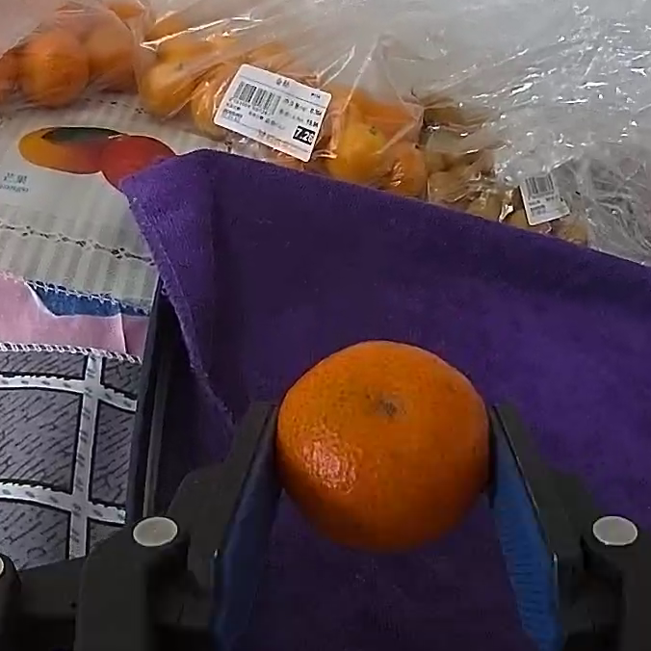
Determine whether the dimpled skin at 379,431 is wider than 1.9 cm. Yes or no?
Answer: Yes.
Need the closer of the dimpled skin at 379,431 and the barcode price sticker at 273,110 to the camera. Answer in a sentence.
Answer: Looking at the dimpled skin at 379,431 and the barcode price sticker at 273,110, the camera sits closer to the dimpled skin.
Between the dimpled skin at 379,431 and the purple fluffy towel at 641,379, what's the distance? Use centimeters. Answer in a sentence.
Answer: The real-world distance between the dimpled skin at 379,431 and the purple fluffy towel at 641,379 is approximately 23 cm.
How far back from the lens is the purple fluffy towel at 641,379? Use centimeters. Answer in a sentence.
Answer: Along the camera's viewing axis, the purple fluffy towel at 641,379 is 28 cm out.
